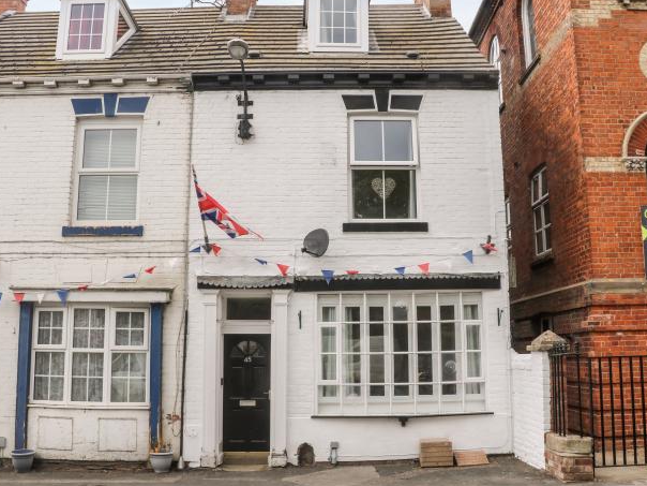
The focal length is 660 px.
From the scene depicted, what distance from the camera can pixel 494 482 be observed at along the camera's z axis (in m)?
8.85

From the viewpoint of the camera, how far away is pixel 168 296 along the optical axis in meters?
10.7

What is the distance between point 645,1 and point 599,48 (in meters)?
1.18

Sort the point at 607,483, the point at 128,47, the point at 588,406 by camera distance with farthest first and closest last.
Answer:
the point at 128,47, the point at 588,406, the point at 607,483

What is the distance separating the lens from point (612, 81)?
1086cm

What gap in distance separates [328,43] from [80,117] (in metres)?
4.66

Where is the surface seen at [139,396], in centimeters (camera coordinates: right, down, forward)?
(-299, 250, 1071)

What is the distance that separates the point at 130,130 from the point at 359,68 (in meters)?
4.16

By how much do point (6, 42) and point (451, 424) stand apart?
1105 centimetres

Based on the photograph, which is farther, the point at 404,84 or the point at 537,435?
the point at 404,84

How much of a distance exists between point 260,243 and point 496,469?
5036 mm

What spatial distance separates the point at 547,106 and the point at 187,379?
813cm

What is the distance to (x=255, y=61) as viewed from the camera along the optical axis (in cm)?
1171

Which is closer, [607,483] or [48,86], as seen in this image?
[607,483]

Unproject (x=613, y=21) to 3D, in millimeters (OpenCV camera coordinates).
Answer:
(4891, -3725, 11024)

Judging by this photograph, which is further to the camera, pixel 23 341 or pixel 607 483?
pixel 23 341

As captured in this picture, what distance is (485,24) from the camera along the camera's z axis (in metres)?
16.8

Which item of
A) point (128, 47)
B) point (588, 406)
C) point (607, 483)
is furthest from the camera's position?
point (128, 47)

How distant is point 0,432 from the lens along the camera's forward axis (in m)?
10.7

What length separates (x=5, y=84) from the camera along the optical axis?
1147 cm

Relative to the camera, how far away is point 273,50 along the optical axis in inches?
478

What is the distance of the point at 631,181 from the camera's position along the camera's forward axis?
418 inches

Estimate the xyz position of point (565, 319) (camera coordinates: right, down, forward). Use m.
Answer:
(4.20, 1.32, 11.41)
